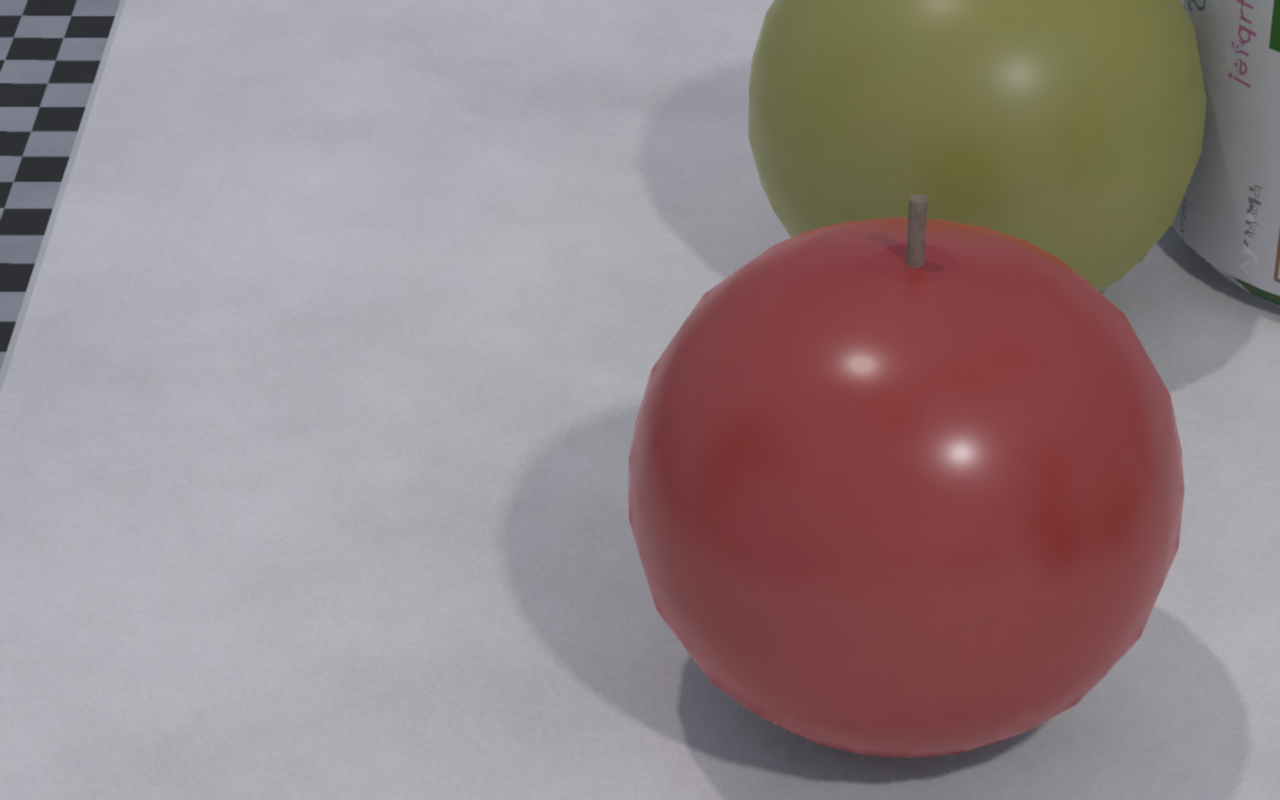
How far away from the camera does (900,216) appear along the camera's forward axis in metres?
0.56

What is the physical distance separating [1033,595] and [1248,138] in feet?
0.52

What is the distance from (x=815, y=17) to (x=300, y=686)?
145 millimetres

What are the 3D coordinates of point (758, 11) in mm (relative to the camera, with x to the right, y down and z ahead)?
(25, -80, 701)

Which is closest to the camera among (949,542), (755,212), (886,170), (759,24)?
(949,542)

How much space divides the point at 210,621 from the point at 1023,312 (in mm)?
140

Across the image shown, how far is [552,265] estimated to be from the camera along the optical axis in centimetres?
61.2

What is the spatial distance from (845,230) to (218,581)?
11.9cm

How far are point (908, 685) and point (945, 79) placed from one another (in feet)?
0.42

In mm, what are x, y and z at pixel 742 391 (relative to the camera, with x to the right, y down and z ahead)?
(14, -1, 457)

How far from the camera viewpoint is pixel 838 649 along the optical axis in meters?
0.45

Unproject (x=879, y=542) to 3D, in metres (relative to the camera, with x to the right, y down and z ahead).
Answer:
(0.032, 0.019, 0.447)

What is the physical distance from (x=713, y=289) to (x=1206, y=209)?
146 mm

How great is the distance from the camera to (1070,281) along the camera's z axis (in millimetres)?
472

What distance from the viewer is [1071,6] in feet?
1.81

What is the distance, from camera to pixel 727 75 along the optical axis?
26.62 inches

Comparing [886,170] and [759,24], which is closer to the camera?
[886,170]

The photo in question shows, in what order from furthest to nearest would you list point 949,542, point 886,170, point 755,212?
point 755,212 → point 886,170 → point 949,542

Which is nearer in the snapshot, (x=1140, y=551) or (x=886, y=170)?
(x=1140, y=551)

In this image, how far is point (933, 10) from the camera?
551mm

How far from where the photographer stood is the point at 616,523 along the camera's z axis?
542 millimetres

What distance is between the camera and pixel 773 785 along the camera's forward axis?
1.591ft
